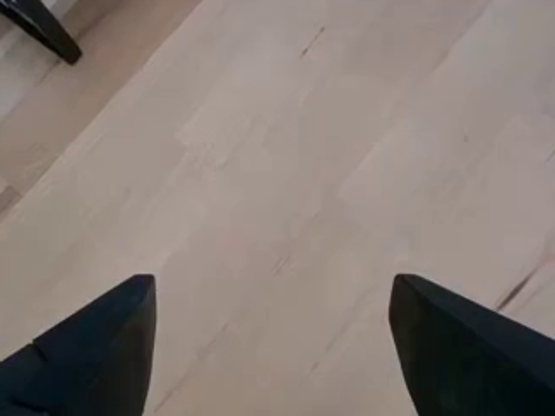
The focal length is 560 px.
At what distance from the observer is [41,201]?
31.2 cm

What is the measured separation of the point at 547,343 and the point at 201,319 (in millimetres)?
224

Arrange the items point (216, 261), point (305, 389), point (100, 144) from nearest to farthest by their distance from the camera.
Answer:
point (305, 389), point (216, 261), point (100, 144)

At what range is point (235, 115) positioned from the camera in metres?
0.317

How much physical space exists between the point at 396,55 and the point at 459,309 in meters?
0.255

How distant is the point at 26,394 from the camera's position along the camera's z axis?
0.060 metres

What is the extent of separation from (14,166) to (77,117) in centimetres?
4.9

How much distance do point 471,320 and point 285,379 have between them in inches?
7.95

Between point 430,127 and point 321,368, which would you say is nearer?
point 321,368

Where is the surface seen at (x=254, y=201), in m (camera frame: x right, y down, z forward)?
(-0.013, -0.004, 0.302)

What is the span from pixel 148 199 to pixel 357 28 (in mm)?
156

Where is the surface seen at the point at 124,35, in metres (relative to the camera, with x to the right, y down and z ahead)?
(-0.097, -0.109, 0.340)

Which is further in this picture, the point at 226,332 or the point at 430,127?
the point at 430,127

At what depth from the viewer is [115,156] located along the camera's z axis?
0.316 meters

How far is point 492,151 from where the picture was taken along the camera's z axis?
300 millimetres

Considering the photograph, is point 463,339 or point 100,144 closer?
point 463,339

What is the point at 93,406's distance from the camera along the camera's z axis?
7.0 cm

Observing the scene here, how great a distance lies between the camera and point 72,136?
0.322m

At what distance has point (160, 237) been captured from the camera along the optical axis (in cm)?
30.0

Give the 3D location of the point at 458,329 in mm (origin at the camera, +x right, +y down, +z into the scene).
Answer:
(26, 18, 83)

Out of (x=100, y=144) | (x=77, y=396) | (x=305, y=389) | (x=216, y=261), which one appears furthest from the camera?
(x=100, y=144)

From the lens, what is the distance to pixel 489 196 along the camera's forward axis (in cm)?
29.3

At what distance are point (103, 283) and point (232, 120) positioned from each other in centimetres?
11.6
